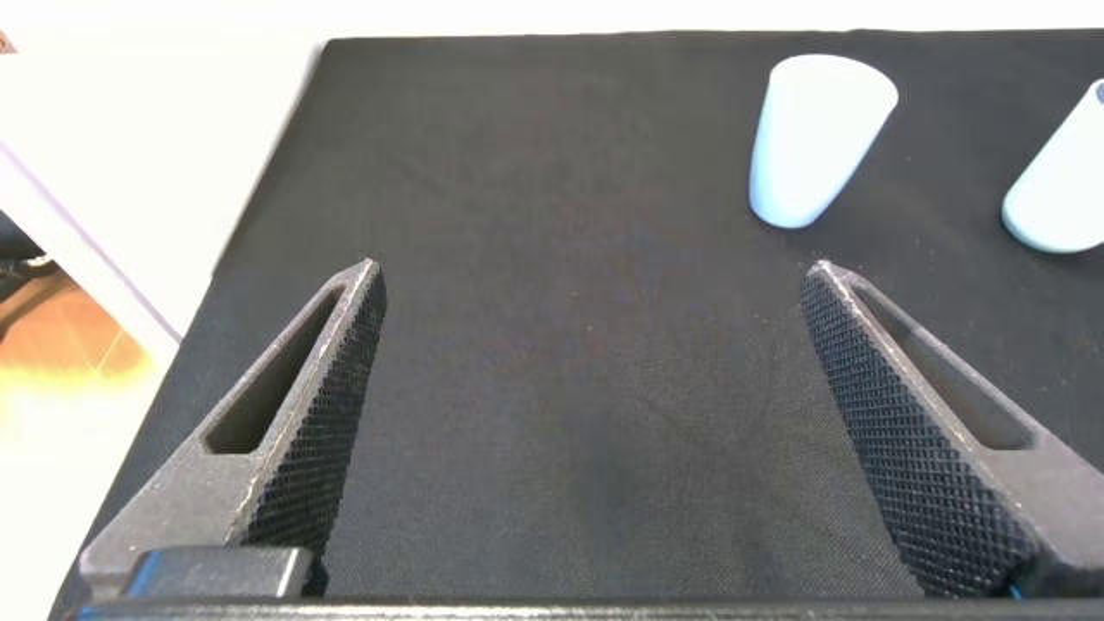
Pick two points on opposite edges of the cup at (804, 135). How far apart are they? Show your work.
True size ≈ 7.2 cm
Edges: (762, 109), (856, 167)
Size in pixels = sqrt((856 - 762)^2 + (167 - 109)^2) = 110 px
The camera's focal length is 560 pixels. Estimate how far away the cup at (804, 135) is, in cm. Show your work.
Depth = focal length * true size / size in pixels = 560 * 7.2 / 110 = 36.7 cm
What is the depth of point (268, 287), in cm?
37.2
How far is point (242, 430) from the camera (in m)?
0.084
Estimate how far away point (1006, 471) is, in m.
0.071
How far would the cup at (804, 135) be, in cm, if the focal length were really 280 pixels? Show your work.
Depth = focal length * true size / size in pixels = 280 * 7.2 / 110 = 18.3 cm
